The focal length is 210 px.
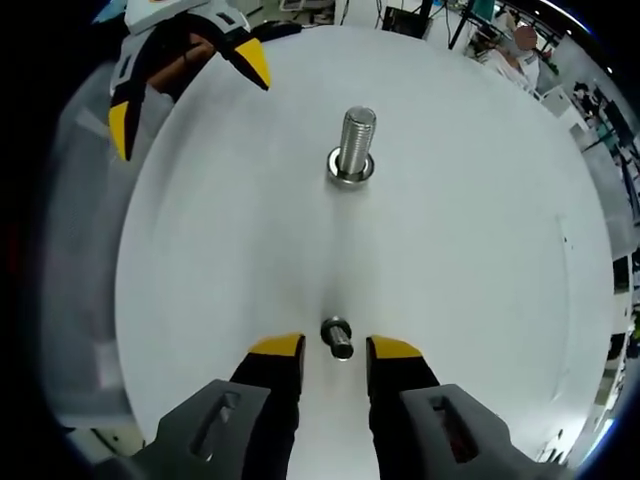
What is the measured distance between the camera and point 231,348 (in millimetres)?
131

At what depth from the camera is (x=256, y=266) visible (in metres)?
0.147

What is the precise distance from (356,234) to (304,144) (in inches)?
3.70

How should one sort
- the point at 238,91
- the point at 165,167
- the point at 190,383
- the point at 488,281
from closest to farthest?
the point at 190,383 < the point at 488,281 < the point at 165,167 < the point at 238,91

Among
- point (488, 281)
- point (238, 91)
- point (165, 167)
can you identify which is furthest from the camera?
point (238, 91)

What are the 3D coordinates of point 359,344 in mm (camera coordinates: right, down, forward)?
(23, 69, 135)

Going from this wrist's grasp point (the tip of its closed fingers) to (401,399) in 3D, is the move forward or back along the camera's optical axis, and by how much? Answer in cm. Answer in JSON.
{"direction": "back", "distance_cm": 7.5}

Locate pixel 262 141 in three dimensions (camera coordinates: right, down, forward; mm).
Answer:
(-60, -96, 175)

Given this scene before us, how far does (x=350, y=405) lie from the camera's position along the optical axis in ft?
0.402

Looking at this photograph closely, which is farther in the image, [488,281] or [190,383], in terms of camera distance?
[488,281]

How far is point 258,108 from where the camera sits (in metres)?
0.188

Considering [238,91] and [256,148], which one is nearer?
[256,148]

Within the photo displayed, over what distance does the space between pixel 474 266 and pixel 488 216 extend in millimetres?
57

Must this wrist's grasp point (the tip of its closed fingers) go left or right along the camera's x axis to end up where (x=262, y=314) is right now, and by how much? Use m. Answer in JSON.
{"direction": "left", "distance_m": 0.049}

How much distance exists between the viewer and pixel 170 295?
139mm

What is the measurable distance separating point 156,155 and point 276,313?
0.758 ft

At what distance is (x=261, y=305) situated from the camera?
0.460 ft

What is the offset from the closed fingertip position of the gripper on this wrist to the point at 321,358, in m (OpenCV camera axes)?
(-0.008, 0.017, 0.007)

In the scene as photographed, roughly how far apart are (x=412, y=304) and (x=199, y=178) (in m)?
0.211

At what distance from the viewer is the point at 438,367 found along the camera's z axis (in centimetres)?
12.9

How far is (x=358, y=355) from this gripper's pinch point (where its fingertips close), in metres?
0.025

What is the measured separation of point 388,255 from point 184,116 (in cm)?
29.0

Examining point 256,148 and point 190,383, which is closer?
point 190,383

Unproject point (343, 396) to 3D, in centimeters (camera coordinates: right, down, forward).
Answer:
(1.2, 10.9, 12.4)

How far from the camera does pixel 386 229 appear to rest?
0.511 ft

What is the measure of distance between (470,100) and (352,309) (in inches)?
13.49

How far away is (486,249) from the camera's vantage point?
6.06 inches
